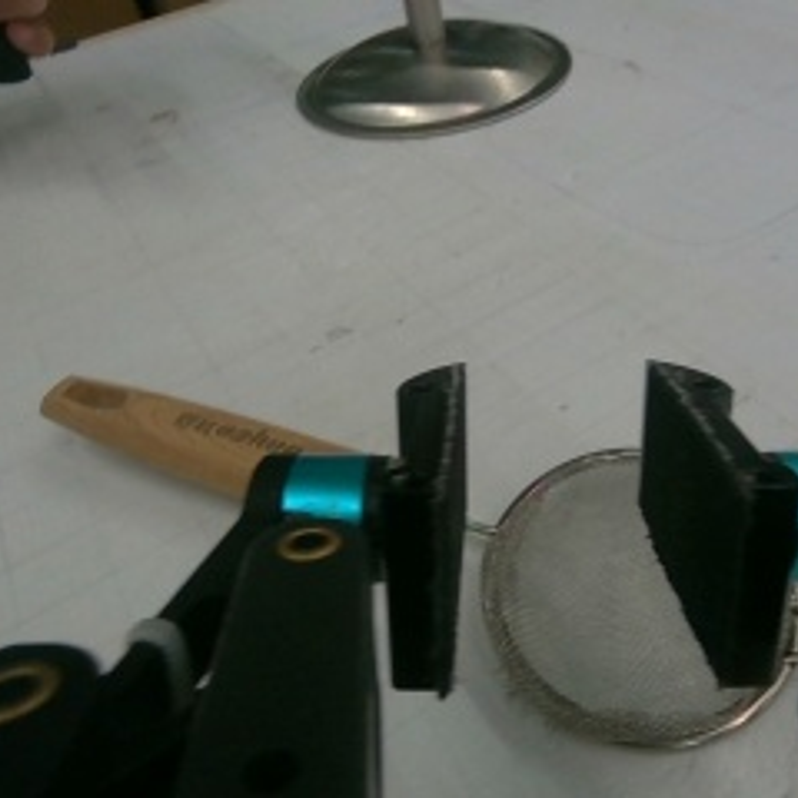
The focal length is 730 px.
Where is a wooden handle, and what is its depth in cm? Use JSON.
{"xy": [201, 440], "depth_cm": 18.6}
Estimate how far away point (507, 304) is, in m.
0.243
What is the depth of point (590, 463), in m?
0.191
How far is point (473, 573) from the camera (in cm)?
17.2
